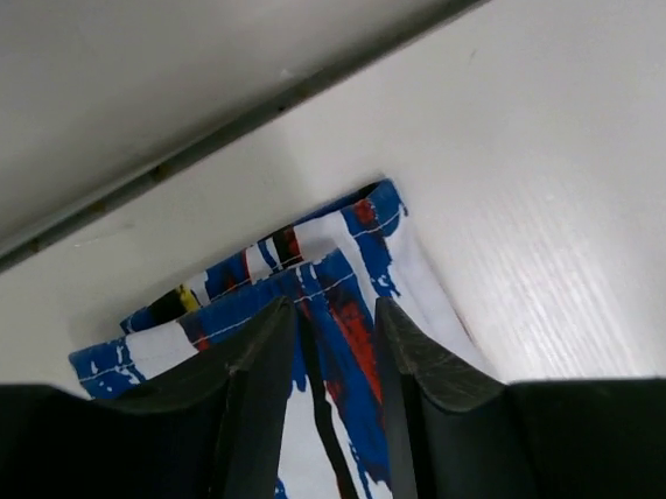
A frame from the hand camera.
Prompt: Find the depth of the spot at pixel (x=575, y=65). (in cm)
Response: 19.5 centimeters.

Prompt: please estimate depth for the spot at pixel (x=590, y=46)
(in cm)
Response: 19.3 centimeters.

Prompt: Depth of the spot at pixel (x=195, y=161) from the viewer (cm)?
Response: 22.1 centimeters.

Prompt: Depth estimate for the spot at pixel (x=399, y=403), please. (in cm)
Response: 8.2 centimeters.

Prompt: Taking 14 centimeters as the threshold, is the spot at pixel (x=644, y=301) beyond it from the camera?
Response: Yes.

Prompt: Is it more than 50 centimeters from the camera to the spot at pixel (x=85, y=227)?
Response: No.

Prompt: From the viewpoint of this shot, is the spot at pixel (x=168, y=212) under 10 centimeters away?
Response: No.

